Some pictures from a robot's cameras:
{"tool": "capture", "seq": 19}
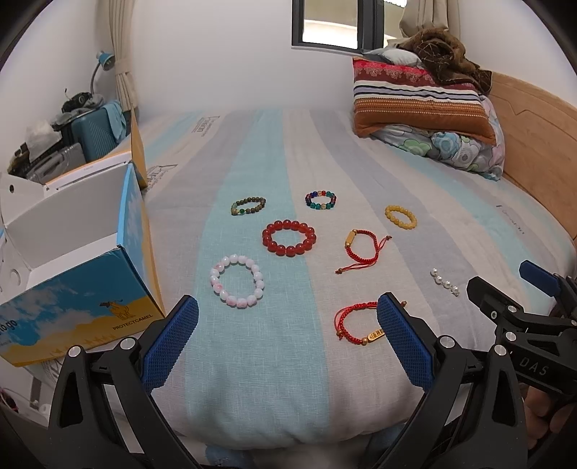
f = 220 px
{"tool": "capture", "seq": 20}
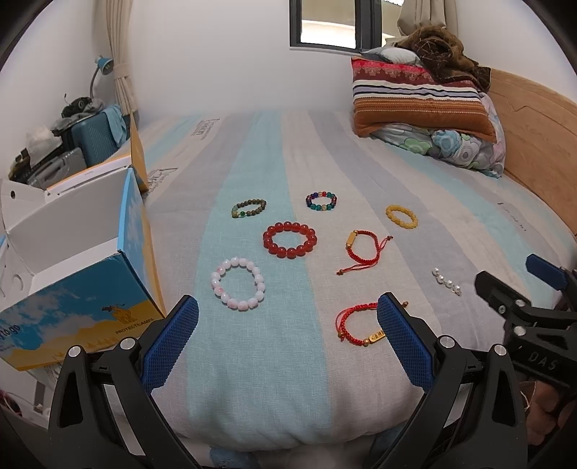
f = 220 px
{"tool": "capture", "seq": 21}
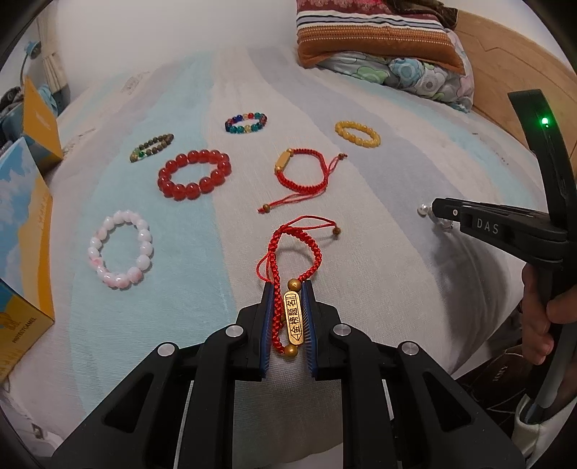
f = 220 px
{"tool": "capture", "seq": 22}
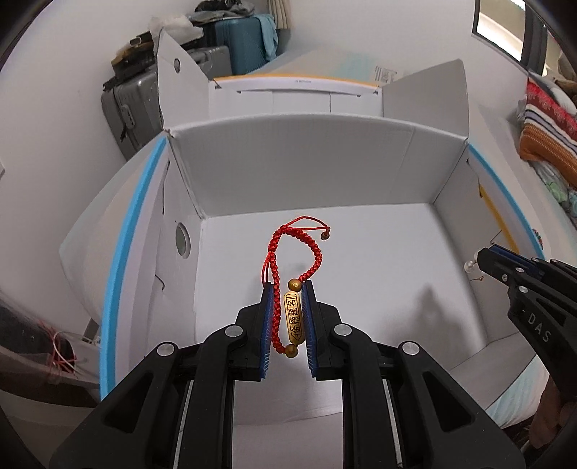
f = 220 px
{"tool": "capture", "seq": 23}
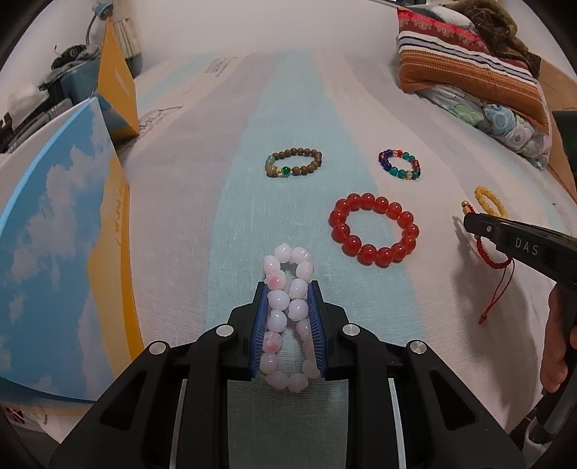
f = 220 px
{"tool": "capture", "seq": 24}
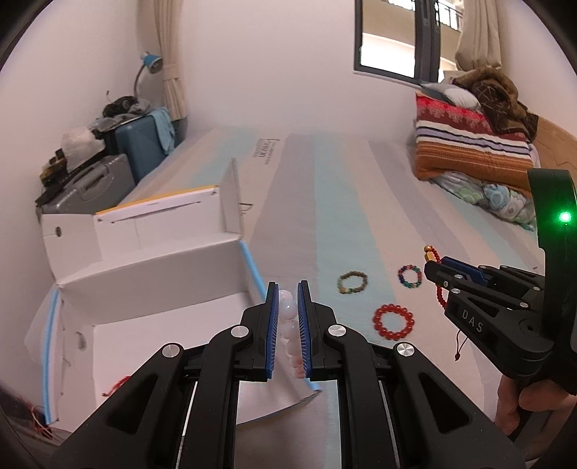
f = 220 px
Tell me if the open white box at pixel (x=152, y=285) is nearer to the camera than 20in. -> Yes.
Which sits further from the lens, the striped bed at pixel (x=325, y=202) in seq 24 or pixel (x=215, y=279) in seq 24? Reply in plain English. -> The striped bed at pixel (x=325, y=202) in seq 24 is deeper.
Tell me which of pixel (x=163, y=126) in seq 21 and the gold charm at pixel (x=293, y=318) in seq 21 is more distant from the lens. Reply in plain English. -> Pixel (x=163, y=126) in seq 21 is the farther one.
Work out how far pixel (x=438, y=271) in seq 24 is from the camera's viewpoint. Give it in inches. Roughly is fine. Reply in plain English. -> The camera is 6in from pixel (x=438, y=271) in seq 24.
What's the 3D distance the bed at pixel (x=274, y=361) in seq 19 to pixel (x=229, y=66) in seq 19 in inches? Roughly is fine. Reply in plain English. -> Looks like 53in.
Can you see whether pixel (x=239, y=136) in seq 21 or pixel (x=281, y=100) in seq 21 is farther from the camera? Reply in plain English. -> Pixel (x=281, y=100) in seq 21.
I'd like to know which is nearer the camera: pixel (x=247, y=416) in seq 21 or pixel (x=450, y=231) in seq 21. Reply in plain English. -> That would be pixel (x=247, y=416) in seq 21.
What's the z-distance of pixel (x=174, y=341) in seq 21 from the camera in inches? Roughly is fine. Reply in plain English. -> It's roughly 5in from the lens.
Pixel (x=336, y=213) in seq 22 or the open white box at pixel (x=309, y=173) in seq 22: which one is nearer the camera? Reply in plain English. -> The closer one is the open white box at pixel (x=309, y=173) in seq 22.
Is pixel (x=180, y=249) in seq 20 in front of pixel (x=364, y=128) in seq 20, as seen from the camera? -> Yes.
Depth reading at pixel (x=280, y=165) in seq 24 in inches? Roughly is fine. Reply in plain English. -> Looks like 34in.
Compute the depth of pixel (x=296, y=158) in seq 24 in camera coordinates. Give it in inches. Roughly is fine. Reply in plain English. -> 36in, roughly.
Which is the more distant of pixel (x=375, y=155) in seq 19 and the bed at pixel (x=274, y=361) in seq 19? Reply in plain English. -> Pixel (x=375, y=155) in seq 19 lies farther out.
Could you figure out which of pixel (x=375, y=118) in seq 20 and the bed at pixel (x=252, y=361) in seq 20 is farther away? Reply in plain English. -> Pixel (x=375, y=118) in seq 20 is more distant.
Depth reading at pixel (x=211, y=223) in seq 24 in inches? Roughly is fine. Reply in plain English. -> Roughly 20in from the viewpoint.
